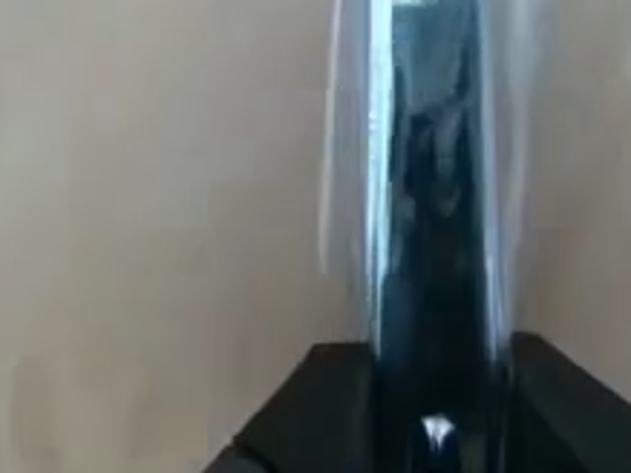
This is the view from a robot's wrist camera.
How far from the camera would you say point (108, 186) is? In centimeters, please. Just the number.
11.1

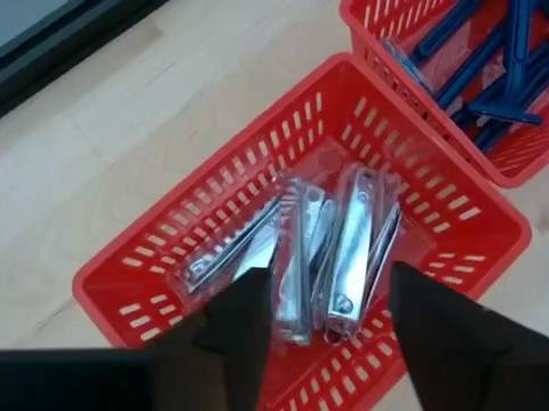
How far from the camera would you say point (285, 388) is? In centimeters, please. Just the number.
18.7

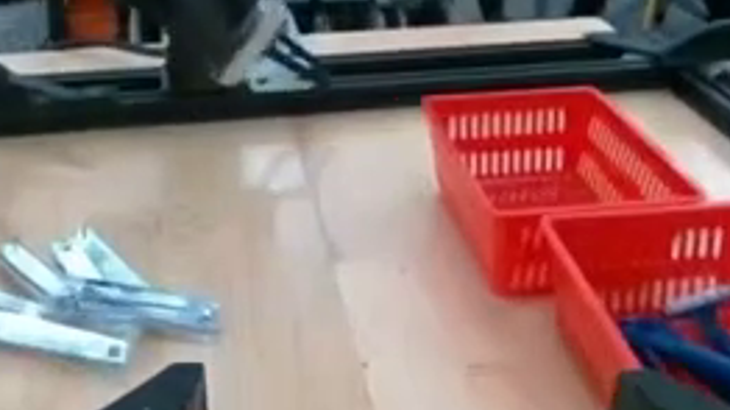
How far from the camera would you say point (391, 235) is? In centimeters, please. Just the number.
52.4

